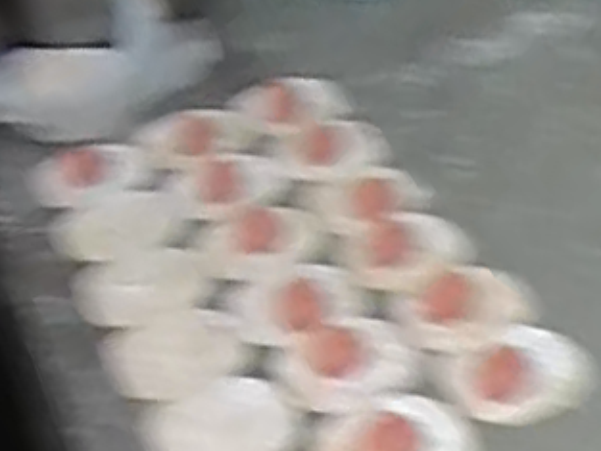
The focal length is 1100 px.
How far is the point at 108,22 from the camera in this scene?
1092 mm

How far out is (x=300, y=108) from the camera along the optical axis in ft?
3.163

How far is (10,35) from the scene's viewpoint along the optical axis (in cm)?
117.4

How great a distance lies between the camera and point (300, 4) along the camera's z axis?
3.616ft

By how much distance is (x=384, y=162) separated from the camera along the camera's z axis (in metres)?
0.895

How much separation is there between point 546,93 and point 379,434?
1.240 feet

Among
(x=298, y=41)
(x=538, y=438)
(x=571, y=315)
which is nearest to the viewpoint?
(x=538, y=438)

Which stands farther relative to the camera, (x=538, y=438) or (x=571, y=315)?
(x=571, y=315)

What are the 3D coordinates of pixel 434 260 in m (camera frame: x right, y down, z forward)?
(0.096, 0.025, 0.785)

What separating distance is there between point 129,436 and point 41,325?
0.142 m

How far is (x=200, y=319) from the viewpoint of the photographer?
0.790 metres

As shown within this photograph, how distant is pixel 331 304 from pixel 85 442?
189mm

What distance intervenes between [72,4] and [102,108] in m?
0.117

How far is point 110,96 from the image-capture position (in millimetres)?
1058

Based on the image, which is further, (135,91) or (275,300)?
(135,91)

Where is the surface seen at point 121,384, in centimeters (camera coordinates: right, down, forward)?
(-12.0, 10.7, 74.6)

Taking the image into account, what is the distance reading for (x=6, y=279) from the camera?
861mm

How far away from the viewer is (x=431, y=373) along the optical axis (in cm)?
71.3

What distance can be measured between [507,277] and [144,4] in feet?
1.562

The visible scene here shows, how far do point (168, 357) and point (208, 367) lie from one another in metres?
0.034

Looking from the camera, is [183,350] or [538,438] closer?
[538,438]

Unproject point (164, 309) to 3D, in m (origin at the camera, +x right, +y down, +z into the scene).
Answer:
(-0.098, 0.061, 0.805)

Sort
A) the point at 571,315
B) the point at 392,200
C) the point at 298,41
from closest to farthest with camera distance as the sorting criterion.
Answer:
the point at 571,315 → the point at 392,200 → the point at 298,41
